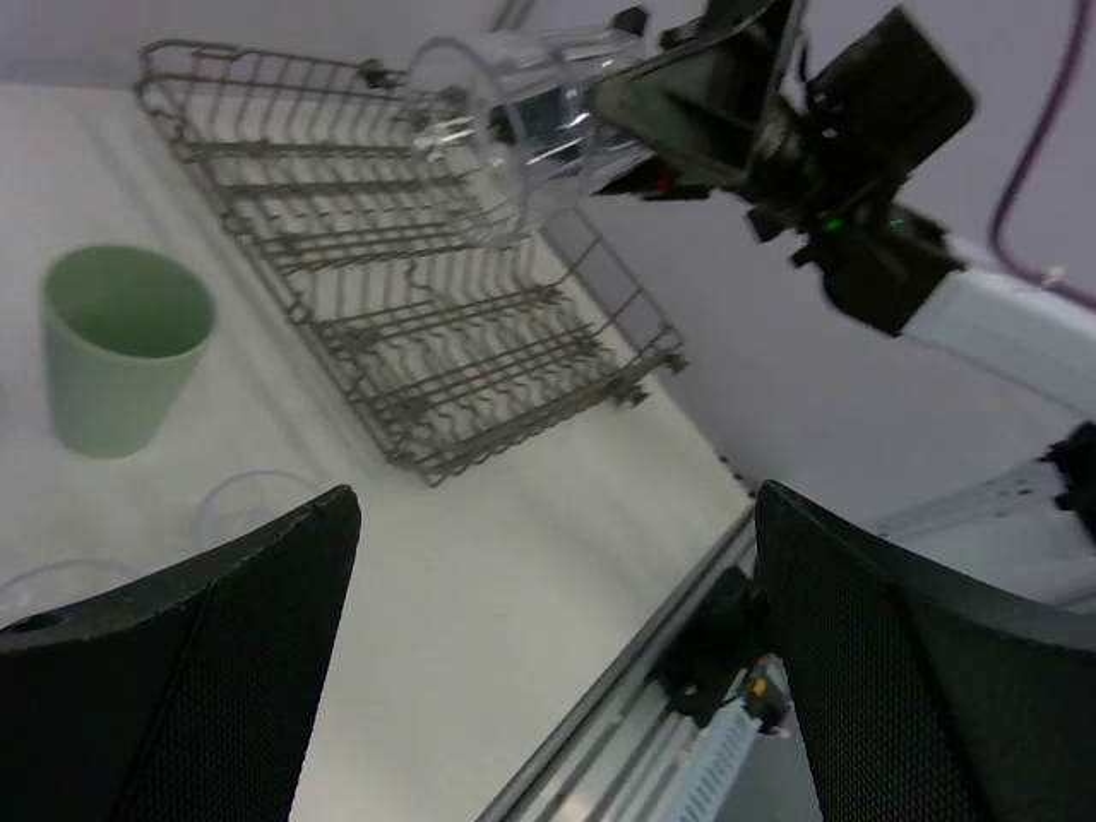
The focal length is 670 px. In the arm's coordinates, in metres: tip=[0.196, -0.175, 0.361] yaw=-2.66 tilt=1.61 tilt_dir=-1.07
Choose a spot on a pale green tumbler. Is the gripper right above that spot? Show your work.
Pale green tumbler: pixel (127, 317)
Going straight down, the gripper lands at: (207, 806)
Error right in the picture: about -0.146 m
Error up in the picture: about 0.241 m
Picture right, in the arm's axes = (cos(yaw), sin(yaw)) = (cos(-2.66), sin(-2.66)) = (-0.886, -0.463)
Picture up, in the arm's axes = (-sin(yaw), cos(yaw)) = (0.463, -0.886)
Move = error right * picture right + error up * picture up = -0.146 * (-0.886, -0.463) + 0.241 * (0.463, -0.886) = (0.241, -0.146) m
New position = tip + move = (0.196, -0.175) + (0.241, -0.146) = (0.437, -0.321) m
Length of the move = sqrt(0.241^2 + (-0.146)^2) = 0.282 m
Lined up (within 0.02 m)? 0.282 >= 0.02, so no
